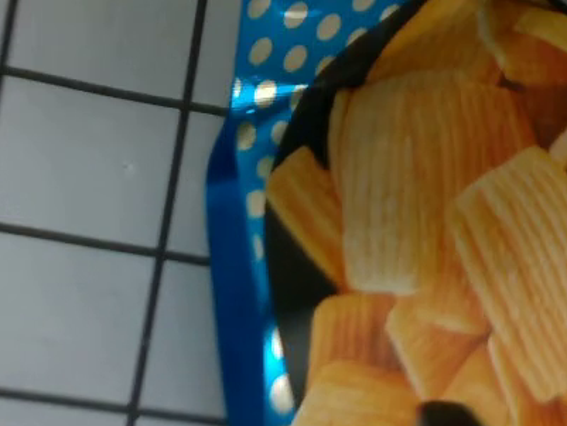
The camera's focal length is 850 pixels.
Q: Compute the depth of the spot at <311, 412> in camera coordinates. (in cm) Leave out the unit.
A: 18.3
Q: If I'm looking through this camera, how far away is the spot at <525, 256>? (in cm) Leave out the unit.
A: 18.9
Q: Which is nearest the camera out of the spot at <159, 321> and the spot at <242, 60>?
A: spot at <242, 60>
Q: Q: distance between the spot at <300, 64> and the spot at <311, 412>? (in cm) Leave out the unit.
A: 7.9
Q: What depth does the camera see the spot at <300, 64> at? (in cm) Leave out the unit.
A: 19.9
Q: Do you think the spot at <185, 33> or the spot at <243, 57> is closer to the camera?
A: spot at <243, 57>
Q: Judging from the image, how far is the spot at <243, 57> from the spot at <525, 256>? (in cm) Leave out the unit.
A: 7.6
Q: Say how far the spot at <159, 321> is from the spot at <185, 33>. (in cm) Leave out the unit.
A: 8.0
